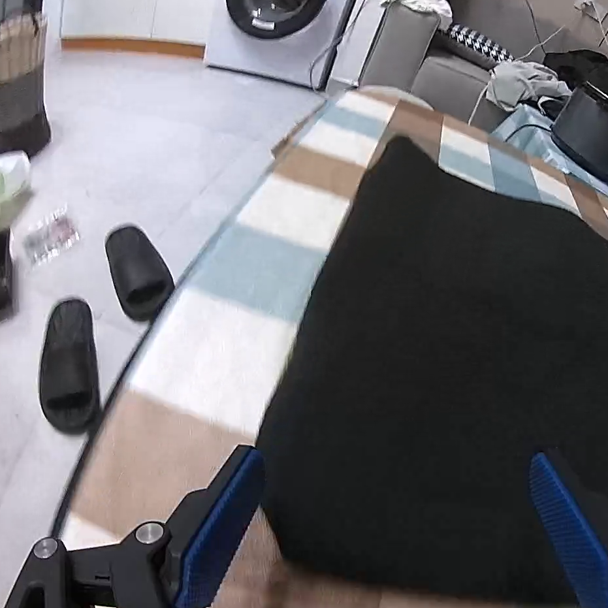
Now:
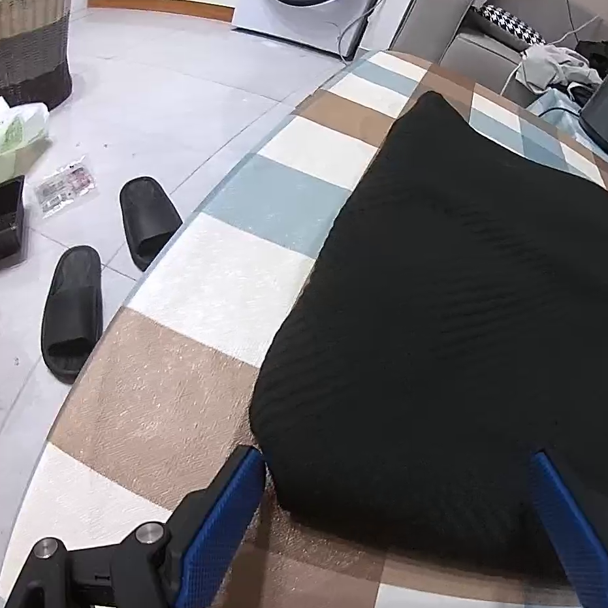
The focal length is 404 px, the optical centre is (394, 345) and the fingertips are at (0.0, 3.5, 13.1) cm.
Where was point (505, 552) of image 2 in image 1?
[501, 583]
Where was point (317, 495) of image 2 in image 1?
[318, 544]
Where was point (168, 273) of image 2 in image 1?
[163, 349]
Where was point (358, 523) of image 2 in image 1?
[354, 567]
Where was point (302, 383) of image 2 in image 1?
[298, 442]
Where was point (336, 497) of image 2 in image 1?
[332, 549]
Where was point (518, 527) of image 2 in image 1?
[514, 557]
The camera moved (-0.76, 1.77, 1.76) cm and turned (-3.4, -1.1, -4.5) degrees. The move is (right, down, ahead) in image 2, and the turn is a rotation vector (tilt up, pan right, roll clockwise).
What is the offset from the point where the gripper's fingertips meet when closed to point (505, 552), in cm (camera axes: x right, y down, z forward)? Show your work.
Same point in image 1: (501, 583)
Lens distortion: too large to triangulate
Depth ≈ 14.9 cm
Right of the camera ≈ 4.7 cm
Down from the camera ≈ 8.7 cm
Offset = (right, down, depth) − fingertips = (4.7, 8.7, 14.9) − (0.0, 3.5, 13.1) = (4.7, 5.2, 1.8) cm
Is that point where the fingertips would close? no
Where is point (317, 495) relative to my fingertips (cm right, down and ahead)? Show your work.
Same point in image 1: (318, 544)
Lens distortion: too large to triangulate
Depth ≈ 13.6 cm
Right of the camera ≈ -2.7 cm
Down from the camera ≈ 5.4 cm
Offset = (right, down, depth) − fingertips = (-2.7, 5.4, 13.6) − (0.0, 3.5, 13.1) = (-2.7, 1.9, 0.5) cm
Is that point where the fingertips would close? no
